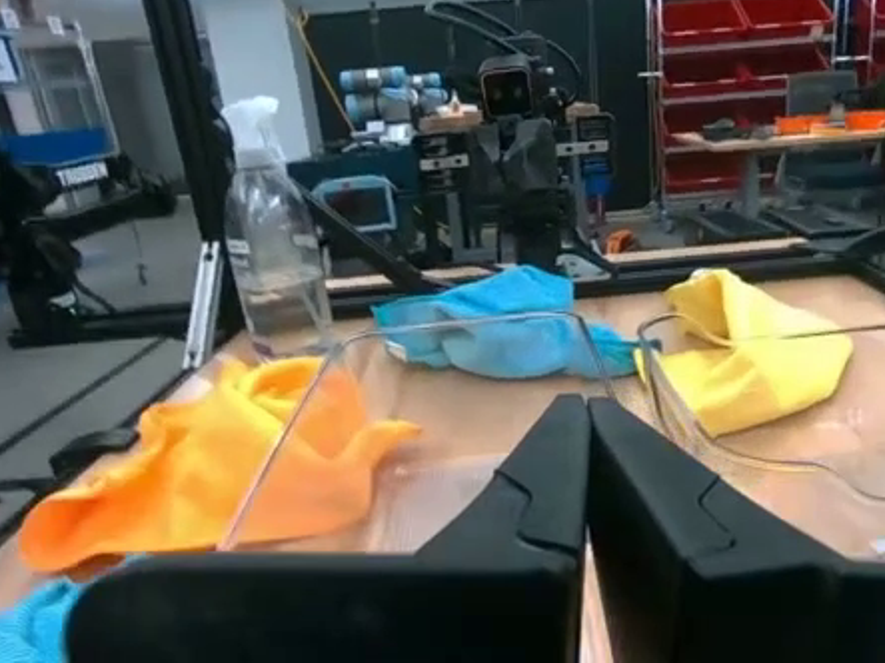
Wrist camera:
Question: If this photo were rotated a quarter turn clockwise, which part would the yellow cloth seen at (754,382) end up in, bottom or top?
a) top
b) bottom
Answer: b

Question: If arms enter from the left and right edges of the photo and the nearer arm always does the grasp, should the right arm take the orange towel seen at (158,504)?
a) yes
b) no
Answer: b

